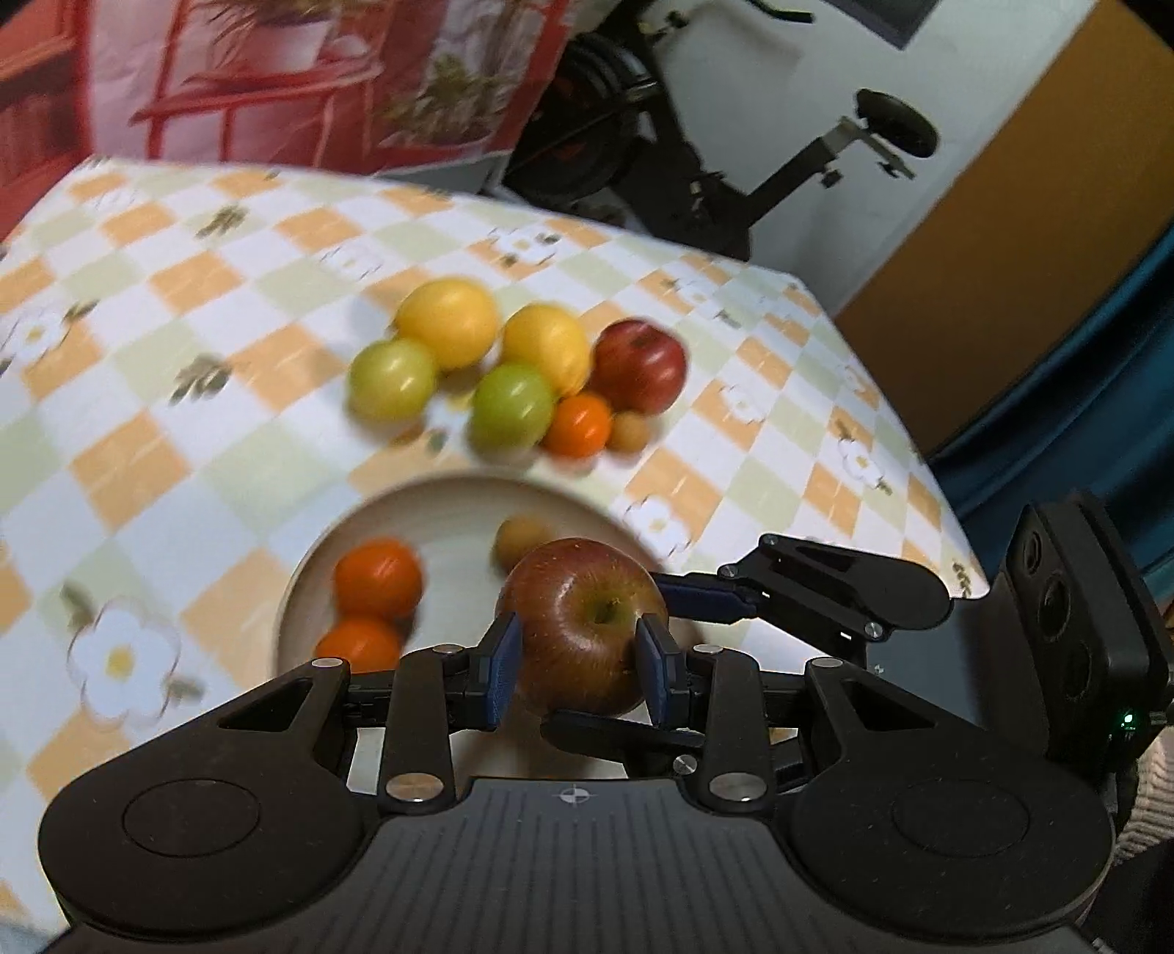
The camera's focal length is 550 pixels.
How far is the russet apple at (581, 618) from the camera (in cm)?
18.1
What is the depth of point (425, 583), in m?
0.242
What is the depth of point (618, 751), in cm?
15.9
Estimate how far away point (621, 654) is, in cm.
16.2
